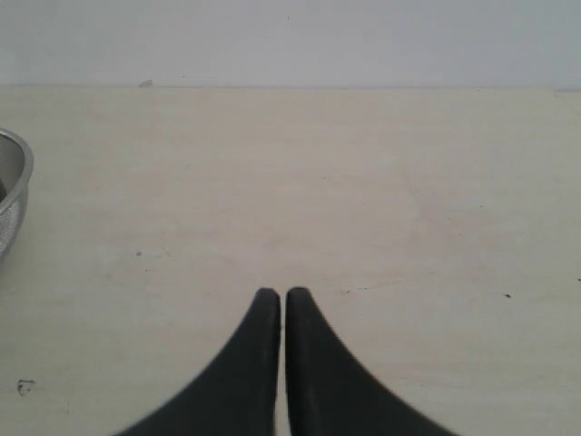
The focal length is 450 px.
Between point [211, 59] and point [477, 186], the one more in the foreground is point [477, 186].
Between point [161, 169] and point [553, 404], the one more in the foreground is point [553, 404].
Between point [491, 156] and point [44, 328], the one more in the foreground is point [44, 328].
